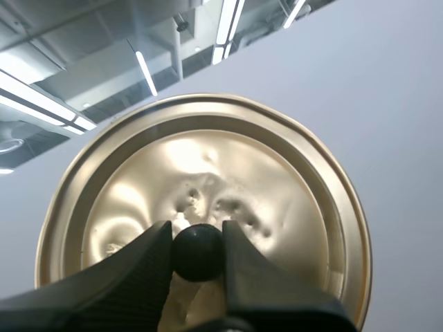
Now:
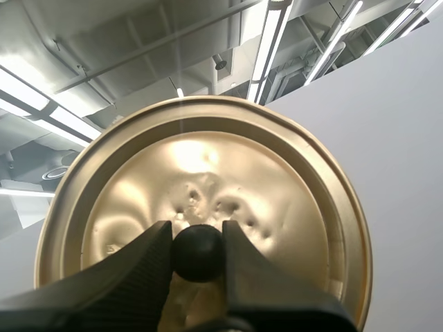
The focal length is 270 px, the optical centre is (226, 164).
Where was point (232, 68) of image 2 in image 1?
[195, 31]
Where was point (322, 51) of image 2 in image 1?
[287, 14]
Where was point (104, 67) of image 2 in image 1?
[48, 25]
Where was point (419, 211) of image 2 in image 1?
[371, 166]
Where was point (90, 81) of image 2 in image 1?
[33, 42]
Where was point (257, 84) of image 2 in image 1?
[221, 48]
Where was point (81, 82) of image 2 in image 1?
[22, 42]
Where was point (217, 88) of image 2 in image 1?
[180, 53]
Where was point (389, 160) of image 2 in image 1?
[345, 117]
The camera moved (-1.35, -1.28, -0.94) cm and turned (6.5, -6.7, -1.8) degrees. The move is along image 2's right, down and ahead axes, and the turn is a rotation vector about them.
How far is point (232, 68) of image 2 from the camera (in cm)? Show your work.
In image 1: (195, 31)
Lens distortion: small
Without the rotation = (195, 31) rotated by (-6.5, 6.7, 1.8) degrees = (231, 67)
Parallax in x = 231 - 232 = -1 px, too small to triangulate
Depth by eye ≈ 296.3 cm
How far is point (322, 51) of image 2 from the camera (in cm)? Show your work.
In image 1: (287, 14)
Lens distortion: small
Without the rotation = (287, 14) rotated by (-6.5, 6.7, 1.8) degrees = (321, 50)
Parallax in x = 321 - 322 = -1 px, too small to triangulate
Depth by eye ≈ 291.9 cm
